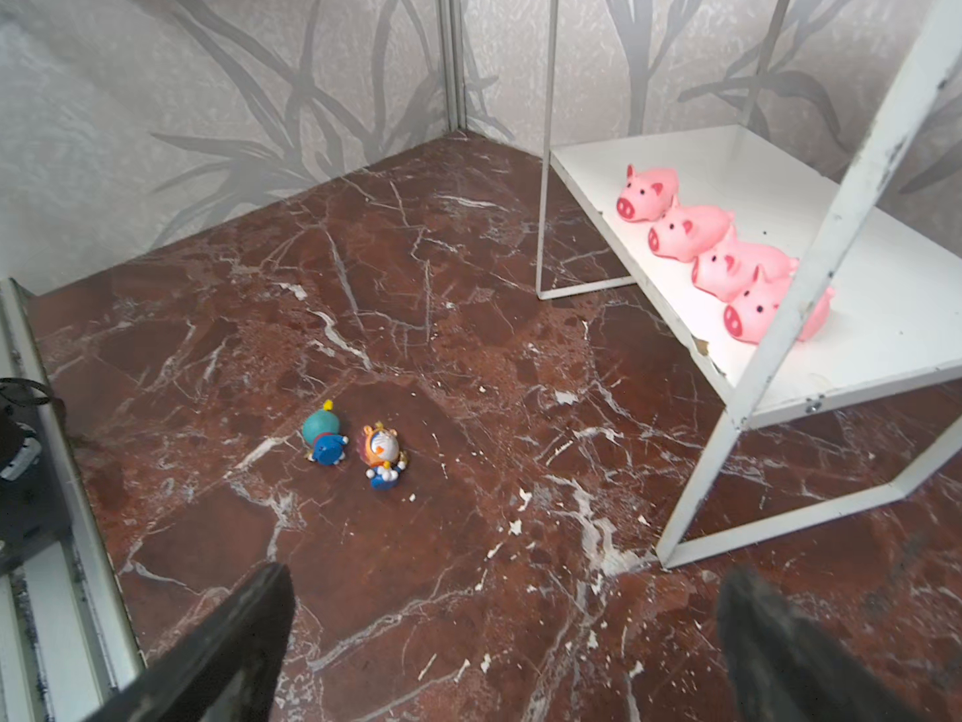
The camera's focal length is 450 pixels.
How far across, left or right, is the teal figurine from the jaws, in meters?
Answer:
Left 0.144m
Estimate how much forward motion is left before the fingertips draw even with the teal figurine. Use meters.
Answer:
0.233m
